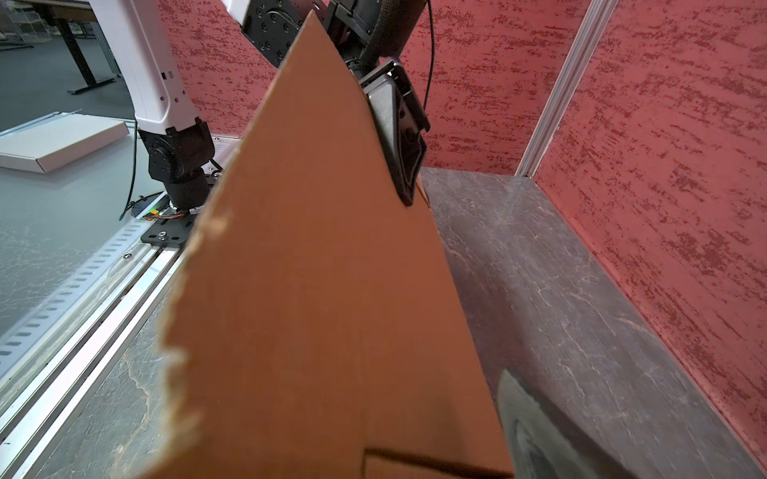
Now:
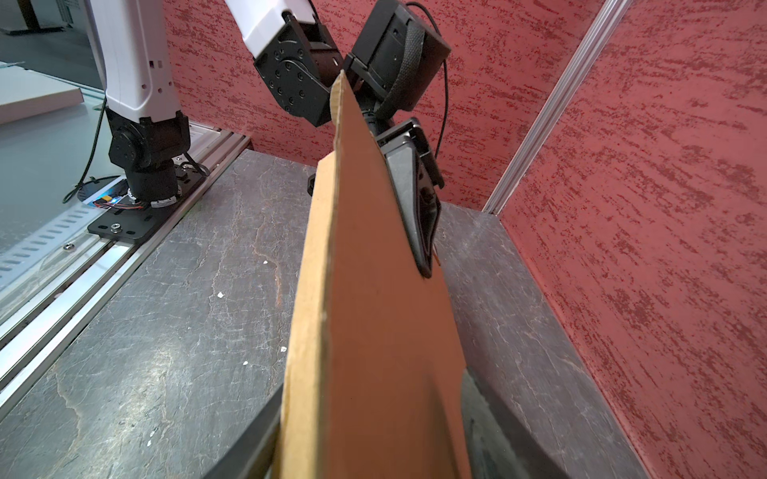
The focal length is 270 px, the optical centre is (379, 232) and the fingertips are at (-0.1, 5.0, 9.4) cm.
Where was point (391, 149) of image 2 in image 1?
[372, 88]
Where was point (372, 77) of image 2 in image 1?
[356, 23]
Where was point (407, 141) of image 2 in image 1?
[387, 79]
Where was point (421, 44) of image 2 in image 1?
out of view
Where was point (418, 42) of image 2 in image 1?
out of view
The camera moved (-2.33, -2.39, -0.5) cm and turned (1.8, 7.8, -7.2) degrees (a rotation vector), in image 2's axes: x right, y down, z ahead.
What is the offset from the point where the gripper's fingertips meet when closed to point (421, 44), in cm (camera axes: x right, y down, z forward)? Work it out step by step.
In image 1: out of view, so can't triangulate
Estimated depth ≈ 21.1 cm
Right of the camera ≈ 3.3 cm
Down from the camera ≈ -13.8 cm
From the fingertips = (right, down, depth) − fingertips = (3.3, -13.8, 21.1) − (-0.1, 5.0, 9.4) = (3.4, -18.8, 11.7) cm
Is that point where the fingertips would close? no
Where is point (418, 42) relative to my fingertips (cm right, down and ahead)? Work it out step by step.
In image 1: out of view, so can't triangulate
Estimated depth ≈ 21.1 cm
Right of the camera ≈ 3.1 cm
Down from the camera ≈ -13.9 cm
From the fingertips = (right, down, depth) − fingertips = (3.1, -13.9, 21.1) − (-0.1, 5.0, 9.4) = (3.2, -18.9, 11.7) cm
Is that point where the fingertips would close? no
